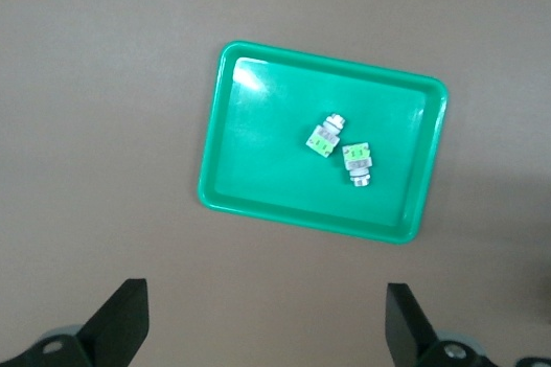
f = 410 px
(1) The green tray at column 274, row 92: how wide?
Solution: approximately 13.2 inches
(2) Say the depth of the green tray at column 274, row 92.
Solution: approximately 24.1 inches
